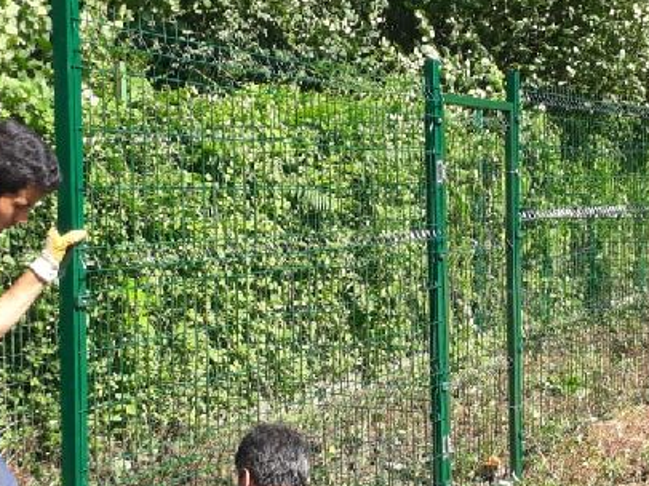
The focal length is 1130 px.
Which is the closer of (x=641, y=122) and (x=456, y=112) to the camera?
(x=456, y=112)

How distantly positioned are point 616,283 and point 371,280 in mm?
2701

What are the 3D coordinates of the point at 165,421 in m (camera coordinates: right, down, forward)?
(-0.51, 0.58, 3.71)

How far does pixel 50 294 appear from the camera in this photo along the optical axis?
214 inches

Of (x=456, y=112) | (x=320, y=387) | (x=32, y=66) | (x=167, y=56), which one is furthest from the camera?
(x=32, y=66)

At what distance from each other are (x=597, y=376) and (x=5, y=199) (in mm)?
4600

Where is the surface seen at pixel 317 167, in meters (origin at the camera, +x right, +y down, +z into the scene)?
(-0.02, -0.28, 4.28)

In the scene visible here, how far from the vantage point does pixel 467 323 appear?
17.4 ft

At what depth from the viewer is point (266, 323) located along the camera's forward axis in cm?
414

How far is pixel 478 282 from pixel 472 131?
71 cm

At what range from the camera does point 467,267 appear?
5224mm

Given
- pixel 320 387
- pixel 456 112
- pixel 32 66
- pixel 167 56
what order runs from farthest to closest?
pixel 32 66 > pixel 456 112 > pixel 320 387 > pixel 167 56

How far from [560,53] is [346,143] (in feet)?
29.2

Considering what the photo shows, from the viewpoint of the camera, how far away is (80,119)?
322 cm

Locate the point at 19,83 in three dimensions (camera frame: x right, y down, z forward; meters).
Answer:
(-1.46, -0.77, 5.65)

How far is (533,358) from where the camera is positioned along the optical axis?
5.95 meters

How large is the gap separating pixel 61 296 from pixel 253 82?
1.20 meters

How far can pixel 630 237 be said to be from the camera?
6.99 m

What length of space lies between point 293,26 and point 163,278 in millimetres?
7651

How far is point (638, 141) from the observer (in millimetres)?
7071

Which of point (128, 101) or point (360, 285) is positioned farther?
point (360, 285)

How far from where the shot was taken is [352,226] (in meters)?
4.47

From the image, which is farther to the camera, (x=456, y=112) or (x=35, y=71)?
(x=35, y=71)
